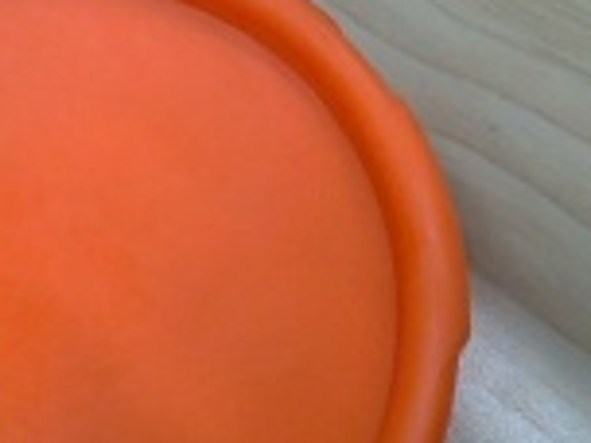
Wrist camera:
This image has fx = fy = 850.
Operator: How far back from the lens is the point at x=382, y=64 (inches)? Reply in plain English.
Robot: From the lens, the point at x=382, y=64 is about 6.4 inches away.
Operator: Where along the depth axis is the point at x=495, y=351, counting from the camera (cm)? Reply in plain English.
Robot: Looking through the camera, the point at x=495, y=351 is about 13.3 centimeters away.
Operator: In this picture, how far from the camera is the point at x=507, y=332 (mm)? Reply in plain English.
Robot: Measured from the camera, the point at x=507, y=332 is 135 millimeters away.
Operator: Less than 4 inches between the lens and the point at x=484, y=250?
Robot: no
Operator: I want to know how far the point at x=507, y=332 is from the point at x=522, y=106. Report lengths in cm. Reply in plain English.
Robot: The estimated distance from the point at x=522, y=106 to the point at x=507, y=332 is 4.5 centimeters.
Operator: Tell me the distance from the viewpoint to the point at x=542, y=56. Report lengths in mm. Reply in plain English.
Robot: In this image, the depth of the point at x=542, y=56 is roughly 162 millimeters.
